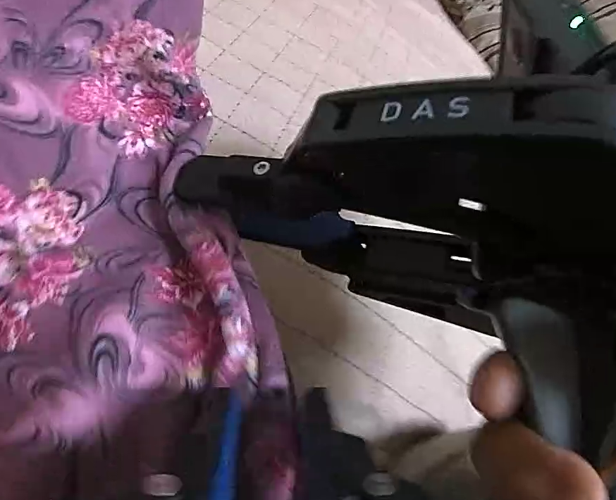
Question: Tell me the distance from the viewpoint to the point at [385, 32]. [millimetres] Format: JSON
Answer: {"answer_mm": 434}

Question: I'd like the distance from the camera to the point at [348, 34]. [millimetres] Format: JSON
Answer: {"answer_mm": 398}

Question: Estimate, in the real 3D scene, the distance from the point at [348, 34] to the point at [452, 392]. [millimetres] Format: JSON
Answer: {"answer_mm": 342}

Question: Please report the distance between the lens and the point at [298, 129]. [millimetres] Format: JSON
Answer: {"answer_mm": 306}

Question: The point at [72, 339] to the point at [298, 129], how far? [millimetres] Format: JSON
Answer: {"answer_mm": 220}

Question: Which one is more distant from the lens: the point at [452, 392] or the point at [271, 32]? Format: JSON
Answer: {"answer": "point at [271, 32]"}

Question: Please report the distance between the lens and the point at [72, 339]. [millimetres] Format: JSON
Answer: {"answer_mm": 139}

